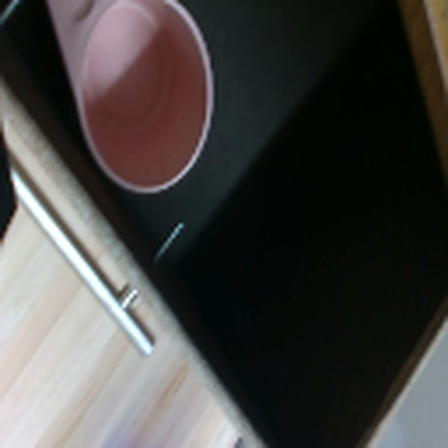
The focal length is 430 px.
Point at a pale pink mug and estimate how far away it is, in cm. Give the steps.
Pixel: (145, 92)
Opposite edges: (79, 102), (207, 67)
Apparent size = sqrt((207 - 79)**2 + (102 - 67)**2) = 133 px
Physical size ~ 8.0 cm
Depth = focal length * physical size / apparent size = 430 * 8.0 / 133 = 25.9 cm
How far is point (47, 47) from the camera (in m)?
0.260
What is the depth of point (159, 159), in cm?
27.5
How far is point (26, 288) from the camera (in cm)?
27.2
